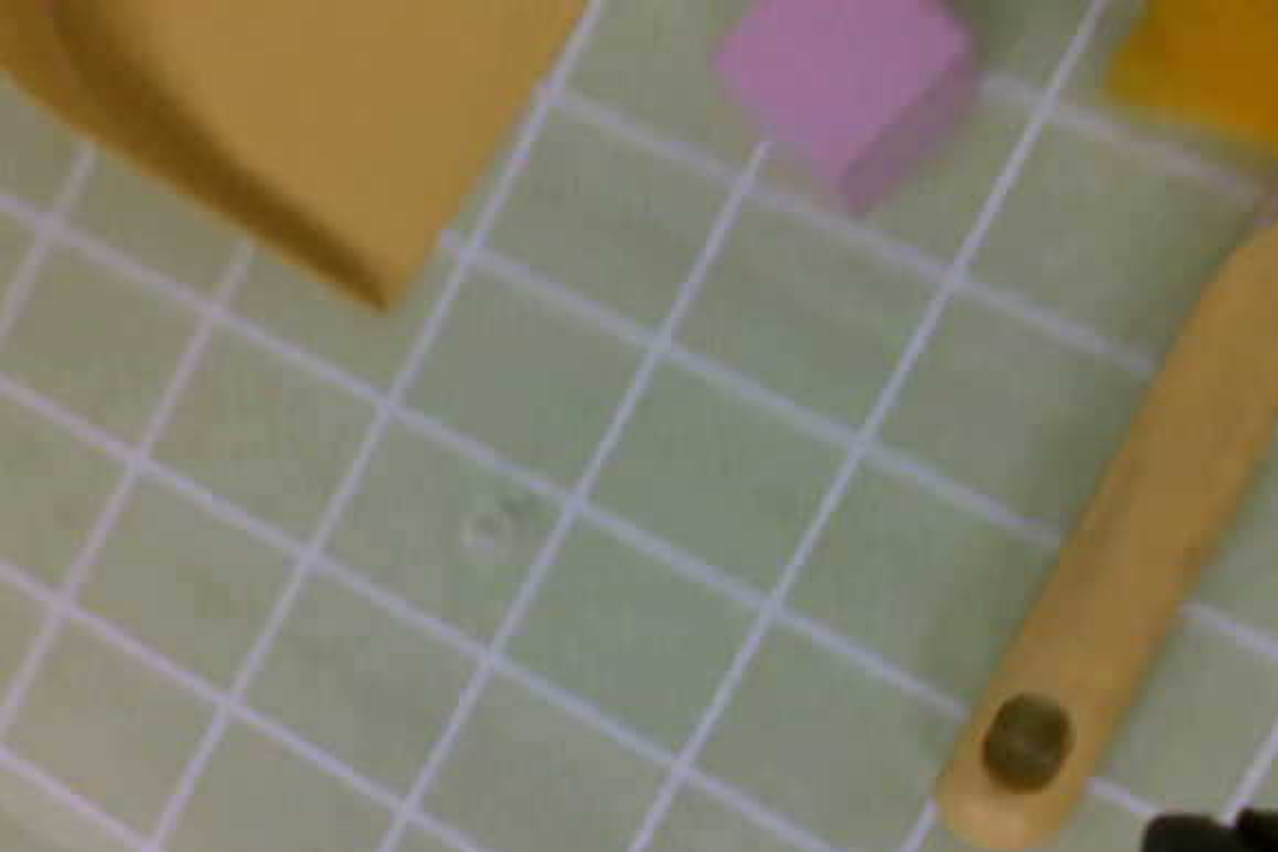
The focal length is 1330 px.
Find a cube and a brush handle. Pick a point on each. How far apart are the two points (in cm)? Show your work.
Cube: pixel (844, 82), depth ≈ 27.4 cm
Brush handle: pixel (1027, 762), depth ≈ 27.1 cm
Offset in the image plane ≈ 14.3 cm
Depth offset = 27.4 − 27.1 = 0.3 cm
Total distance = √(offset in the image plane² + depth offset²) = √(14.3² + 0.3²) = 14.3 cm
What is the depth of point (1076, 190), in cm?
27.1
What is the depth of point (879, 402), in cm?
27.5
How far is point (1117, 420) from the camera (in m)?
0.271
